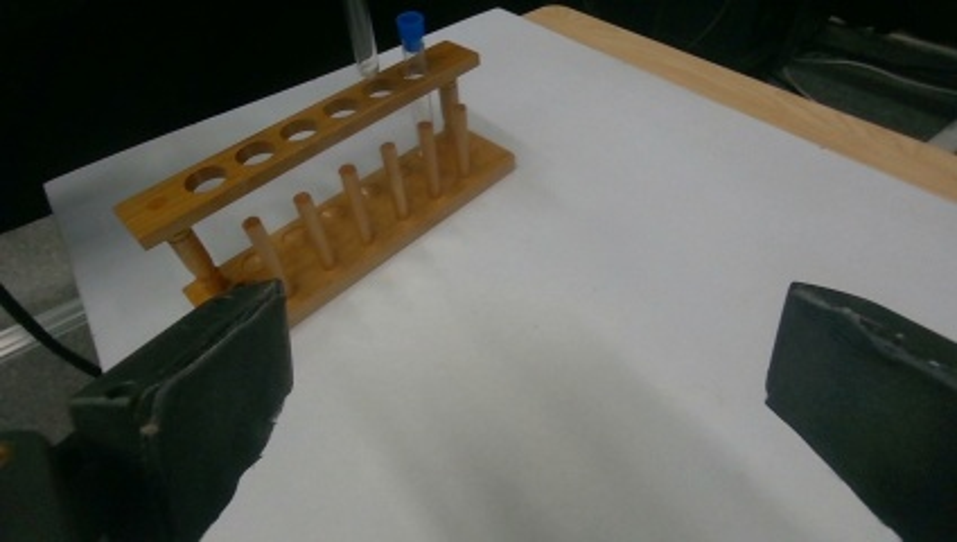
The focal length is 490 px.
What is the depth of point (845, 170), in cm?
36.4
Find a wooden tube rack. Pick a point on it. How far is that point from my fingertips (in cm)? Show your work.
Where the fingertips would meet: pixel (516, 299), depth ~ 11.2 cm
Wooden tube rack: pixel (321, 254), depth ~ 29.9 cm
Forward = object depth - fingertip depth = 29.9 - 11.2 = 18.7 cm
Right of the fingertips ~ -10.4 cm
Down from the fingertips ~ -1.7 cm
Straight-line distance = sqrt(forward**2 + right**2 + down**2) = sqrt(18.7**2 + (-10.4)**2 + (-1.7)**2) = 21.5 cm
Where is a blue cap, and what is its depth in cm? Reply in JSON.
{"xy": [416, 25], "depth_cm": 29.5}
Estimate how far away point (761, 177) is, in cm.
36.5
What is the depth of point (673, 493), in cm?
22.3
